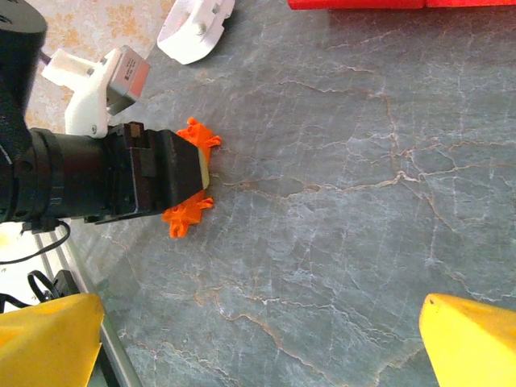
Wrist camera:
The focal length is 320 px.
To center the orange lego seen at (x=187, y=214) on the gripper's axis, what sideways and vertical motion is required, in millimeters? 64 millimeters left / 65 millimeters down.
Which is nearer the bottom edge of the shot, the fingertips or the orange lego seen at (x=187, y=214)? The fingertips.
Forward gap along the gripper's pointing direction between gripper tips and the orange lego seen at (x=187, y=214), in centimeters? Around 16.9 centimeters.
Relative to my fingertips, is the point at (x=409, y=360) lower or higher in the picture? Lower.
